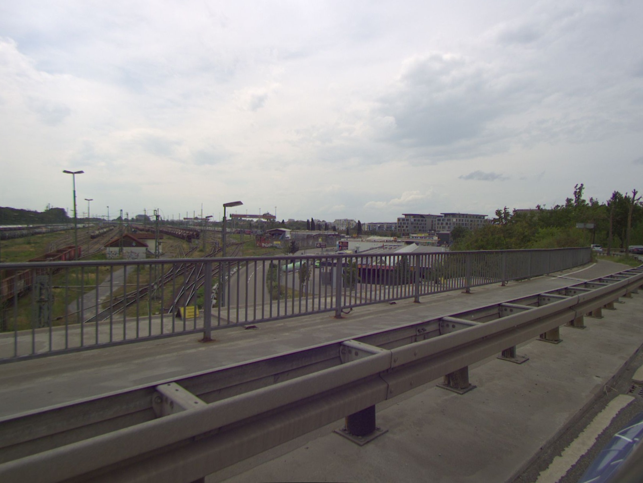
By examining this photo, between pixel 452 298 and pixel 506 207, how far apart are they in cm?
5895

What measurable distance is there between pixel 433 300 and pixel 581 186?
6577 cm

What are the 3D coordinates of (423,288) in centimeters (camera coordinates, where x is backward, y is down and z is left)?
(-1002, 113, -253)

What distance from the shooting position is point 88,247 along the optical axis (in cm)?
5780

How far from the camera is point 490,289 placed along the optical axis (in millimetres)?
10246

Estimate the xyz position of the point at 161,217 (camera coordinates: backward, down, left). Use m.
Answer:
(-51.48, -3.02, 20.99)

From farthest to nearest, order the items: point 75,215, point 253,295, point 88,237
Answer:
point 88,237 > point 253,295 > point 75,215

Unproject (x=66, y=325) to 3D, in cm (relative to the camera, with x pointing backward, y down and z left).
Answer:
(-3674, 763, 2390)

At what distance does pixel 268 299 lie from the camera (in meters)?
52.1

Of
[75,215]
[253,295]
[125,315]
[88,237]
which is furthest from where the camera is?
[88,237]

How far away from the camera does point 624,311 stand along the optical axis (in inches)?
311

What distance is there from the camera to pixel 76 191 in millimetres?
24036

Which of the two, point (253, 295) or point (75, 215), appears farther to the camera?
point (253, 295)

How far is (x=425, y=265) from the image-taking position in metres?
8.37

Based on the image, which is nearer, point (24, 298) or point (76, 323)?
point (24, 298)

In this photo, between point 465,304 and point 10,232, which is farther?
point 10,232

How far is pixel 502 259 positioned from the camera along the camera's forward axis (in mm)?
11243

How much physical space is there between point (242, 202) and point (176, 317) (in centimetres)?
2863

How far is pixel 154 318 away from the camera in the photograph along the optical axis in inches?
1567

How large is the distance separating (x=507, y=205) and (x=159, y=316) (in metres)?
50.8

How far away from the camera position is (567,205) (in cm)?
6288

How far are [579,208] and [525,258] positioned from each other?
58.2 meters

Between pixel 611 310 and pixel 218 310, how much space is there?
3973 centimetres
